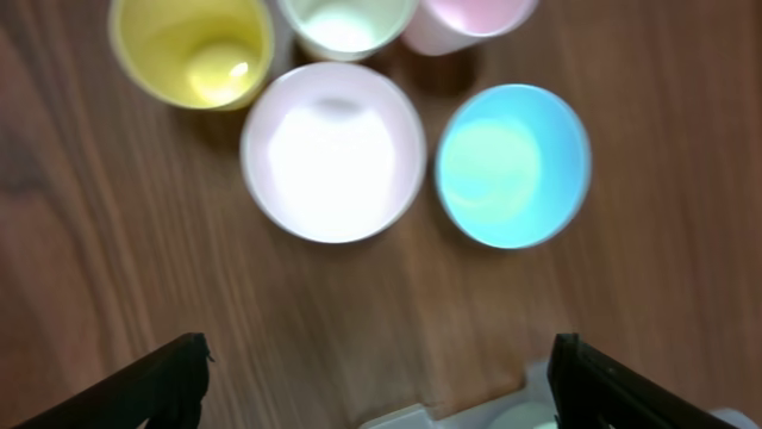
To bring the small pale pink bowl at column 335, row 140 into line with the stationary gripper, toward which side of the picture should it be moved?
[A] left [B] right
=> B
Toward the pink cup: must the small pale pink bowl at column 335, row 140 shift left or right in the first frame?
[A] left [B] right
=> B
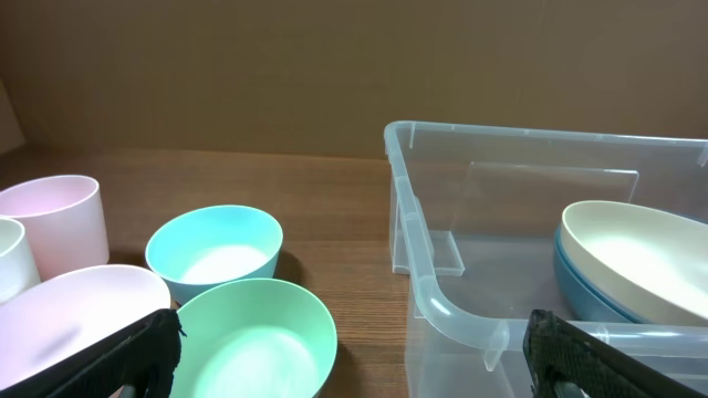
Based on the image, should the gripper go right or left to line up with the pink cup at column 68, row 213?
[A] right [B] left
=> B
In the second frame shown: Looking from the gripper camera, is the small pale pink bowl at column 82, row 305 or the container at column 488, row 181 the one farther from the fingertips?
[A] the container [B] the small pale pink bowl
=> A
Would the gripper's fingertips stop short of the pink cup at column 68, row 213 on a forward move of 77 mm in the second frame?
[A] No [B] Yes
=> B
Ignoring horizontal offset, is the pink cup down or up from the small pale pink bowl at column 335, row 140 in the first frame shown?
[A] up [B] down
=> A
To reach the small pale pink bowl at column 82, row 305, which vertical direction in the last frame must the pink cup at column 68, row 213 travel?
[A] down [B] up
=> A
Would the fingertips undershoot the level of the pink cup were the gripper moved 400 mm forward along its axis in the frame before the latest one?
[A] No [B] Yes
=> A
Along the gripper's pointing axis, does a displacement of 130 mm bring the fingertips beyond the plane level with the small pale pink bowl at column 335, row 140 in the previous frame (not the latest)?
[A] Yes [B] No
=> B
